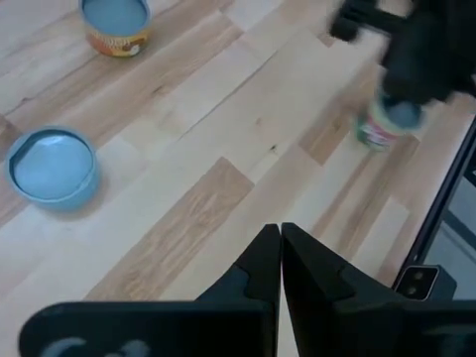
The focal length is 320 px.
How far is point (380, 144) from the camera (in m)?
0.398
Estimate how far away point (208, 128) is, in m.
0.346
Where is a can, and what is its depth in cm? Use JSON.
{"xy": [115, 18], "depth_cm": 31.9}
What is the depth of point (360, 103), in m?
0.426
